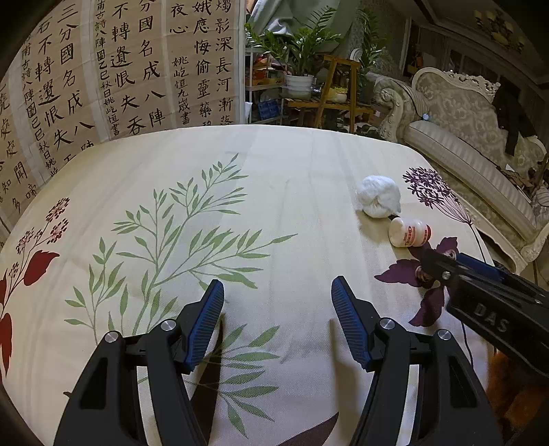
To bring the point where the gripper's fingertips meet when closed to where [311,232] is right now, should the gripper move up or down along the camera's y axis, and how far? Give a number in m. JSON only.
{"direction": "up", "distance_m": 0.033}

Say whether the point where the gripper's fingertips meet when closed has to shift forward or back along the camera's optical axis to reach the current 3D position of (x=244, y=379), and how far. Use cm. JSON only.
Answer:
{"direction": "back", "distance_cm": 3.3}

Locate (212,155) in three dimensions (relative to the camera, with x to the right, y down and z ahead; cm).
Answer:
(-8.5, -10.0, 25.6)

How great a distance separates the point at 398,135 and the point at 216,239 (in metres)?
1.566

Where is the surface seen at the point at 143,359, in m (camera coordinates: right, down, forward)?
(-0.054, 0.052, 0.060)

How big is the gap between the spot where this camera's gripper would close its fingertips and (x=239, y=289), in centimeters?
2.6

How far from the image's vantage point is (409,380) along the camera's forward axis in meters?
0.091

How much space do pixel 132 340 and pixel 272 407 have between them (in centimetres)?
8.1

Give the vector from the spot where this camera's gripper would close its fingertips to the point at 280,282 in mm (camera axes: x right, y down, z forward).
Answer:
(2, 1, 12)

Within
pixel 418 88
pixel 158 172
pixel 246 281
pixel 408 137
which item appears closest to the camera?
pixel 246 281

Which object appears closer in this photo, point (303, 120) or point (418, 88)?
point (303, 120)

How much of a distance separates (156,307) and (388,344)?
5.45 inches

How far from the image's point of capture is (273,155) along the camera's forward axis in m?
0.258

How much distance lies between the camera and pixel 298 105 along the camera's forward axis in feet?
3.113

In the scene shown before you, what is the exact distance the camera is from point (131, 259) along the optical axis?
14.4 cm

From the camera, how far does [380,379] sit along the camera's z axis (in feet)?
0.158

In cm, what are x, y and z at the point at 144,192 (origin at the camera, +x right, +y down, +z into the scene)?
(-15.0, -4.4, 20.2)

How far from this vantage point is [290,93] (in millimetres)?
943

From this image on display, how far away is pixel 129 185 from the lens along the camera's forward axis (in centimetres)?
21.2

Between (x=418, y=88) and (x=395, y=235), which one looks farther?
(x=418, y=88)

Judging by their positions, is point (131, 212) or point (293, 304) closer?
point (293, 304)

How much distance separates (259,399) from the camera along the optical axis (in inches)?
3.53

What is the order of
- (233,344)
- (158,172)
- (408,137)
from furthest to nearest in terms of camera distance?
(408,137) > (158,172) > (233,344)

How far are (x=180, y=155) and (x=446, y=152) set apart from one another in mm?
1481

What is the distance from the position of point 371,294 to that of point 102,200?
30.2 centimetres

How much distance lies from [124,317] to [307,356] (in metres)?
0.127

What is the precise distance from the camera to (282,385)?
3.78 inches
